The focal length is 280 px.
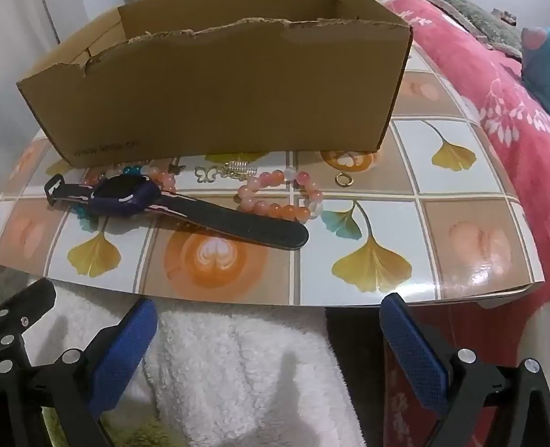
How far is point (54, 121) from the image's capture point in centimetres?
17.3

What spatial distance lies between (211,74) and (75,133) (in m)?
0.14

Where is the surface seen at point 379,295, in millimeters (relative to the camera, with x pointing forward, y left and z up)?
(154, -63, -43)

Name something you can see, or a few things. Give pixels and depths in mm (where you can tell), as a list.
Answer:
- black strap [126,196]: 174 mm
- patterned mat [358,285]: 157 mm
- pink-and-orange beaded bracelet [282,207]
- open-topped brown cardboard box [224,97]: 177 mm
- small gold ring [344,180]

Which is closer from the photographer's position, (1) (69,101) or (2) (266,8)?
(1) (69,101)

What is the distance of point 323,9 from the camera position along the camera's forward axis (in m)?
0.28

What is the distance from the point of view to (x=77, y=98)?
0.16 meters

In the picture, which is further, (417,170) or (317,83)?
(417,170)

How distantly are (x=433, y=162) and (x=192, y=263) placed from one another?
0.21 meters

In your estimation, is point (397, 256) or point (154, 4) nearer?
point (397, 256)

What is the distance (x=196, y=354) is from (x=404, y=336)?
0.400ft

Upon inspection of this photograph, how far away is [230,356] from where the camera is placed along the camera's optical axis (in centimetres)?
15.3

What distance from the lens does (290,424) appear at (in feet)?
0.46

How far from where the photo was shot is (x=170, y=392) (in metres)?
0.15

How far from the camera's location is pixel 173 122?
196mm

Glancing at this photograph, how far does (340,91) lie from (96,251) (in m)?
0.21

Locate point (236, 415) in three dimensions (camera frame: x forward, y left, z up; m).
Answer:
(0.141, 0.023, -0.120)

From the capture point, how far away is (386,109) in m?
0.17
